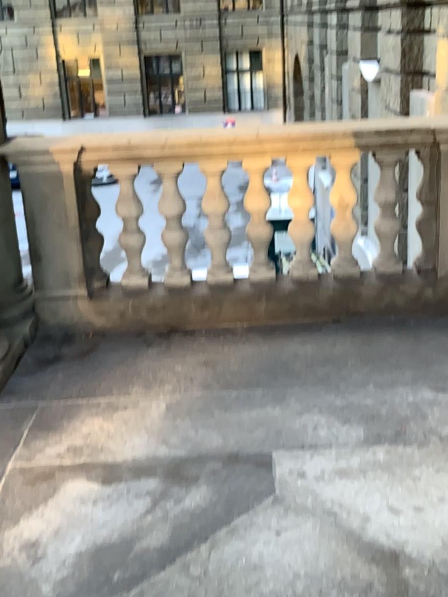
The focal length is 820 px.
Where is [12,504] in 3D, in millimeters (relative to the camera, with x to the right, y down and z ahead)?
(-716, 699, 2844)

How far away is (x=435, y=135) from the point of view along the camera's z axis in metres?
3.96

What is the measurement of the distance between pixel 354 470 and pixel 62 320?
2.01m

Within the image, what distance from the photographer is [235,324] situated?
430 centimetres

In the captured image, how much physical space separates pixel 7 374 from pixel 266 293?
4.42 ft

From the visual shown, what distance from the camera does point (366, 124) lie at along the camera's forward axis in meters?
4.07

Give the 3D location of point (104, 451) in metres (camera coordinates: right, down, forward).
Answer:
(-0.45, 0.58, 3.16)

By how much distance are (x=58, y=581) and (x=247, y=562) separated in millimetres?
552

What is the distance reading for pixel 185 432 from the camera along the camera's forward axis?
328cm

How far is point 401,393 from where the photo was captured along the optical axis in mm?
3475

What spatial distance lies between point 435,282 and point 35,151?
2.15m

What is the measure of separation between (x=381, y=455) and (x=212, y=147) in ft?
6.17

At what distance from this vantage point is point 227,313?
4.30 m

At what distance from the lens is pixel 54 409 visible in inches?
139

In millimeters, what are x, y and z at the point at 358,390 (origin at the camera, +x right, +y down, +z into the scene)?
(580, 393, 3544)

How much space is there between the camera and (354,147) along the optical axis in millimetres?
4080

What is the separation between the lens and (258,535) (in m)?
2.61
